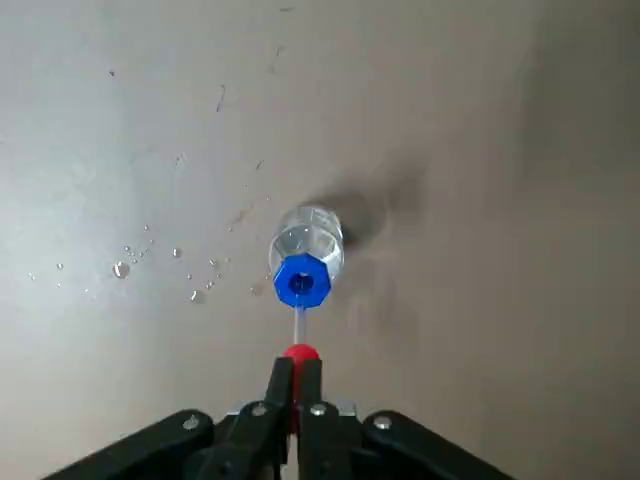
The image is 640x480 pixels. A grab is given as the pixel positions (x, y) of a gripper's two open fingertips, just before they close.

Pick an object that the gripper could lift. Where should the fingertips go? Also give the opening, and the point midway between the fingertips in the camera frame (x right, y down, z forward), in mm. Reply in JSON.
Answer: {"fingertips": [[258, 255], [353, 264]], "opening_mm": 66, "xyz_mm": [-10, 13, 268]}

